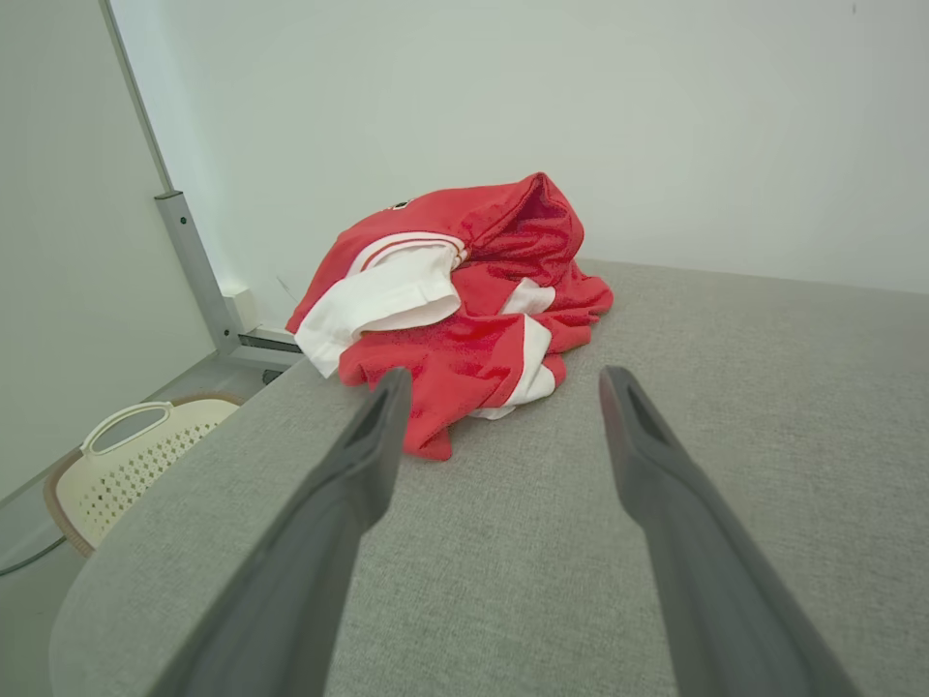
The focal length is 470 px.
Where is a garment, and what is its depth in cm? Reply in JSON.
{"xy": [455, 296], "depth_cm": 30.9}
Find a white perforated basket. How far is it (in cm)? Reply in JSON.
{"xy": [98, 482], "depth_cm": 60.1}
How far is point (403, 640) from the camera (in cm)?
19.5
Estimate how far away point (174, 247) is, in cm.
77.1
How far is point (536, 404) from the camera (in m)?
0.294
